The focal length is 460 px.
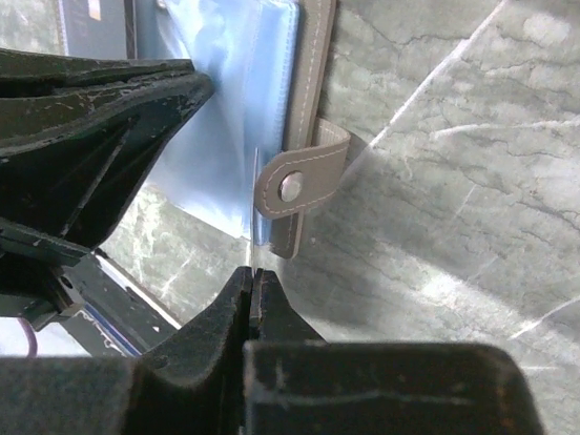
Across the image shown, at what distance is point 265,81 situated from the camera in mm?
161

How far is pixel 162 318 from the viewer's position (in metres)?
0.285

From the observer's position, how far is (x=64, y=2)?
203mm

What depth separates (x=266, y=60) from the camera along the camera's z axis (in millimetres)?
158

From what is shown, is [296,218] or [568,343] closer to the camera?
[568,343]

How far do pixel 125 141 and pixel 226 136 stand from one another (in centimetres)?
4.1

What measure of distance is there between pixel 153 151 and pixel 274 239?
2.29 inches

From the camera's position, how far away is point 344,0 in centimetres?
14.2

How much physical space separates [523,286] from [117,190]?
14.5cm

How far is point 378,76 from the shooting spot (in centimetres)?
14.5

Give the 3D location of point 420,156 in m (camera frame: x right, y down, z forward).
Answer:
(0.041, -0.019, 0.146)

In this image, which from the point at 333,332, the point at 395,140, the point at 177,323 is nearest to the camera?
the point at 395,140

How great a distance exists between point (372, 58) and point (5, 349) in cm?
61.0

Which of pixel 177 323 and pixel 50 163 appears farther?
pixel 177 323

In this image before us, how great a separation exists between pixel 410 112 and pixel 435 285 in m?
0.060

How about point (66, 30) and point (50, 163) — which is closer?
point (50, 163)

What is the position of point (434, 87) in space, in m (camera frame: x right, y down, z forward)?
(0.043, -0.038, 0.136)

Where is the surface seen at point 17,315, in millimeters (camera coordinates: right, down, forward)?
(-89, 32, 144)

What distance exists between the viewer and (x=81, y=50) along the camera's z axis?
0.209 metres

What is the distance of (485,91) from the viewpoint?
0.421ft

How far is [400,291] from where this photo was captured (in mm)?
170

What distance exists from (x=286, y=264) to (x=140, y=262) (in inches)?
4.67

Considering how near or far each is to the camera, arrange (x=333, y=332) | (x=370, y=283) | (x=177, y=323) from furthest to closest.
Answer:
(x=177, y=323)
(x=333, y=332)
(x=370, y=283)
